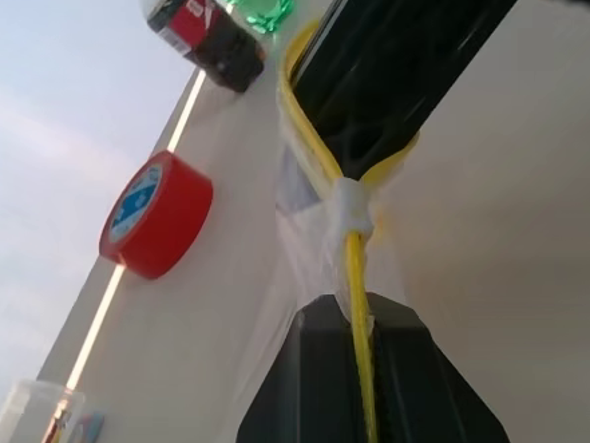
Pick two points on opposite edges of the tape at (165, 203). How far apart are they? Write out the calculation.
Physical size: about 9.9 cm
Edges: (127, 267), (188, 166)
Size in the image = sqrt((188 - 127)^2 + (267 - 166)^2) = 118 px
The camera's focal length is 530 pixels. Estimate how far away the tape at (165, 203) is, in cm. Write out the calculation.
Distance = focal length * physical size / size in the image = 530 * 9.9 / 118 = 44.5 cm
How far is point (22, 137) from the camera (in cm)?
72.3
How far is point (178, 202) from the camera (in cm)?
43.4
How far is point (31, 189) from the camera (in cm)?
73.1
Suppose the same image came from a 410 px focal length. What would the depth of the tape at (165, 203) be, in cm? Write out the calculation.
Distance = focal length * physical size / size in the image = 410 * 9.9 / 118 = 34.4 cm
